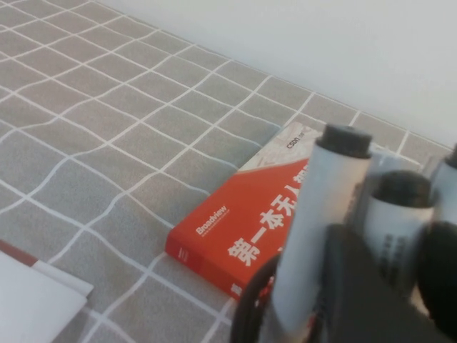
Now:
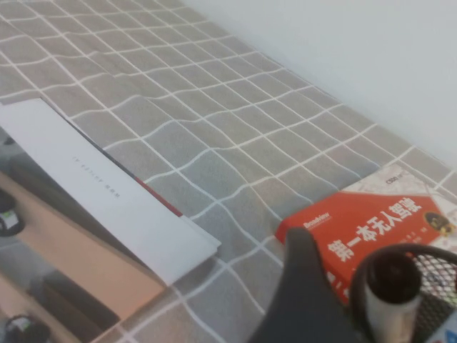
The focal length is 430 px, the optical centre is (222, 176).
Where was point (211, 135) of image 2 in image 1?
[71, 136]
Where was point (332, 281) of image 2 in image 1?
[239, 293]
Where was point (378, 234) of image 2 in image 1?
[285, 217]
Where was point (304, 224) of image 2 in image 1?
[197, 229]
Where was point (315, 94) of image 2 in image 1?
[198, 55]
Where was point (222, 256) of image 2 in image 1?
[96, 305]
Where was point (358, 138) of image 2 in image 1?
[252, 98]
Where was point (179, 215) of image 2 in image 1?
[32, 263]
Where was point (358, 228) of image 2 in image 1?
[262, 215]
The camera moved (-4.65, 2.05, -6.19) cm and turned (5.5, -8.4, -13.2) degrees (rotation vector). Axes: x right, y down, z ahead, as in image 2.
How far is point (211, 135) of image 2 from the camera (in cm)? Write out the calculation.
Same point in image 1: (71, 136)
Lens distortion: small
Without the rotation = (71, 136) rotated by (-5.5, 8.4, 13.2) degrees = (147, 153)
Shift in x = 147 - 211 = -64 px
Pixels from centre = 147 - 222 = -75 px
Depth = (focal length * move right - pixels from centre * move ahead) / shift = (430 * (-4.65) - (-75) * (-6.19)) / (-64) = (-1999.5 - 464.25) / (-64) = -2463.75 / (-64) = 38.5 cm
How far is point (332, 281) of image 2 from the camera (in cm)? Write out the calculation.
Same point in image 1: (239, 293)
Lens distortion: small
Without the rotation = (239, 293) rotated by (-5.5, 8.4, 13.2) degrees = (270, 348)
Shift in y = 348 - 281 = 67 px
Pixels from centre = 348 - 176 = 172 px
Depth = (focal length * move down - pixels from centre * move ahead) / shift = (430 * 2.05 - 172 * (-6.19)) / 67 = (881.5 - (-1064.68)) / 67 = 1946.18 / 67 = 29.0 cm
